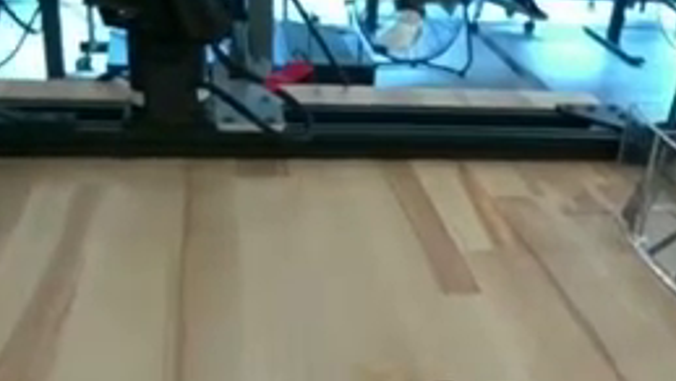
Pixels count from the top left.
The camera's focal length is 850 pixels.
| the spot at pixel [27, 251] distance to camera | 49.4 centimeters |
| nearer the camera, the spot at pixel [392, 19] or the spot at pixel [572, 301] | The spot at pixel [572, 301] |
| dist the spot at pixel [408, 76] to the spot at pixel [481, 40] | 84.6 centimeters |
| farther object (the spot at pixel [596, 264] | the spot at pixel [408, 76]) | The spot at pixel [408, 76] |
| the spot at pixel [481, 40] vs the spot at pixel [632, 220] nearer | The spot at pixel [632, 220] |
